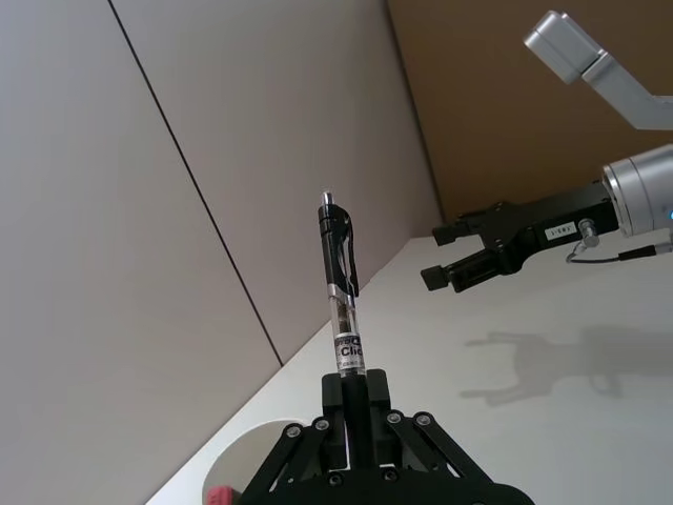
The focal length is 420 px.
* **sensor-to-point at (595, 464) distance:** 31.9 cm
* **depth reading for the point at (461, 374):** 45.9 cm
* **true distance the point at (258, 280) to the point at (113, 175):** 24.0 cm
* **d(the point at (364, 43), the point at (616, 197)):** 66.1 cm
* **deeper of the point at (364, 43) and the point at (113, 175):** the point at (364, 43)
* **depth reading for the point at (616, 197):** 29.5 cm
* **the point at (461, 374)–the point at (183, 156) distance:** 42.8 cm
